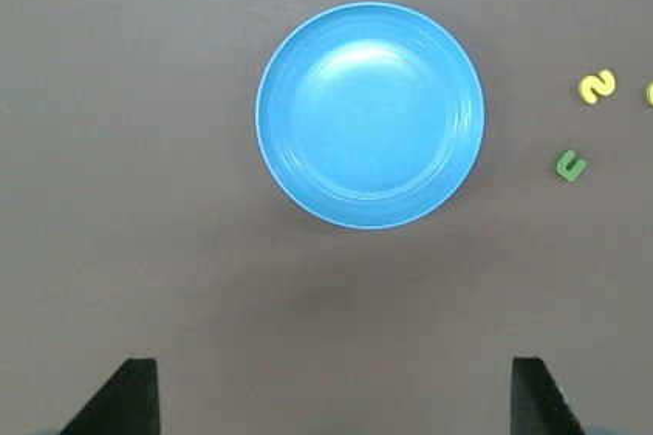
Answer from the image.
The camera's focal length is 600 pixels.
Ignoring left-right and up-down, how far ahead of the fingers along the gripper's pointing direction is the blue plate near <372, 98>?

379 mm

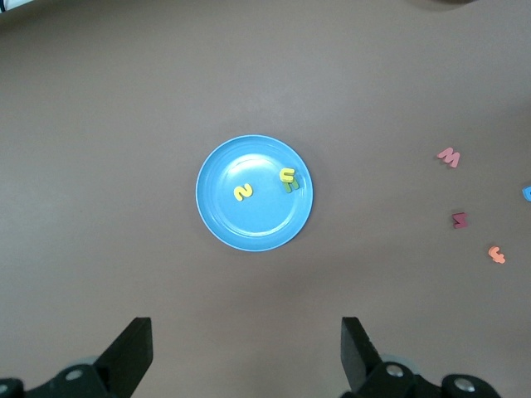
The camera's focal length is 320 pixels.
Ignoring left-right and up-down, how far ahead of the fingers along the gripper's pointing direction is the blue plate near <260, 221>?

400 mm

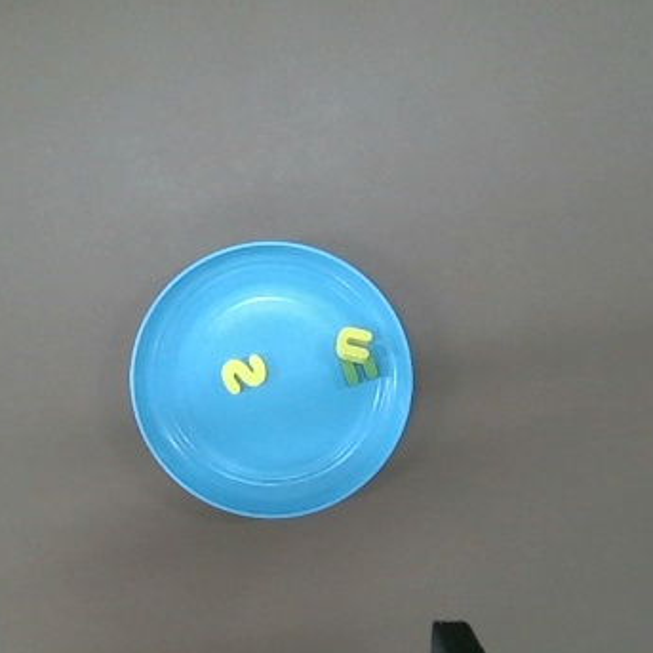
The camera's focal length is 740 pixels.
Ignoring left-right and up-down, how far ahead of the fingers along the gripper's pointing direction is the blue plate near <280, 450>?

376 mm

